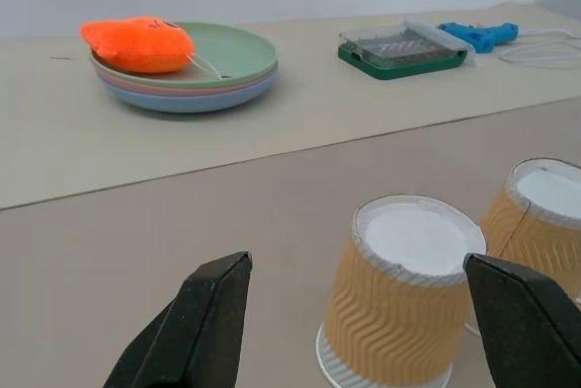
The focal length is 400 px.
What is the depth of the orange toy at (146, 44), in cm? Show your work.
Physical size ≈ 9.7 cm
Edges: (89, 44), (192, 44)
Size in pixels = 192 − 89 = 103 px
Distance from the camera = focal length × physical size ÷ size in pixels = 400 × 9.7 ÷ 103 = 37.7 cm
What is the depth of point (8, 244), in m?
0.26
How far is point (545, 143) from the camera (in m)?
0.41
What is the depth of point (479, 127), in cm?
43.2
